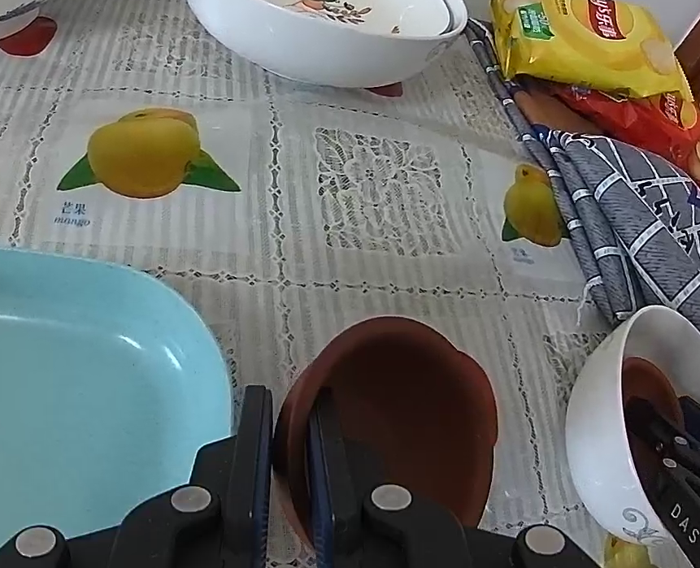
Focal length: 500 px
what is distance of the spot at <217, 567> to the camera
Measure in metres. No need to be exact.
I'd say 0.06 metres.
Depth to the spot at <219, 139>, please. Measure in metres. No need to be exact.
I'd estimate 0.25 metres.
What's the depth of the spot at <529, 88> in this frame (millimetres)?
Close to 398 millimetres.
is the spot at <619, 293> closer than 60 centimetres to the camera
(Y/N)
Y
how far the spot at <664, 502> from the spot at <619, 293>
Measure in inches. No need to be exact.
I'd say 6 inches.
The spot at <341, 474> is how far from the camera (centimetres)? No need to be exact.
8 centimetres from the camera.
